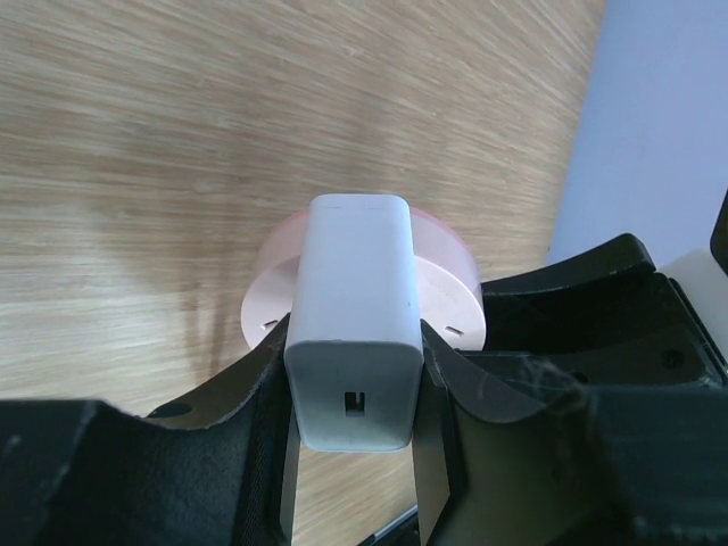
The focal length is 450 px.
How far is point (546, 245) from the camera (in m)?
0.626
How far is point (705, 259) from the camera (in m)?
0.187
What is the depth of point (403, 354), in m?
0.098
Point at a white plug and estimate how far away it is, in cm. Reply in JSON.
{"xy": [353, 357], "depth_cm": 9.9}
